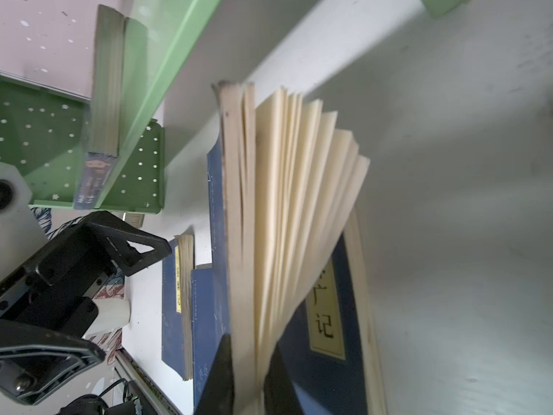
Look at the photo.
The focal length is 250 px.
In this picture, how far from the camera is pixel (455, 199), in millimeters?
144 millimeters
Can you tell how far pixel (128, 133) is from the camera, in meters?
0.205 meters
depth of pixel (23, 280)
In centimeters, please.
16.4 centimeters
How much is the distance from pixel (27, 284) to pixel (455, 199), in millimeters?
289 millimeters
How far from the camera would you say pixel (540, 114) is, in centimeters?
12.4 centimeters
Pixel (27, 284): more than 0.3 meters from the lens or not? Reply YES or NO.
NO
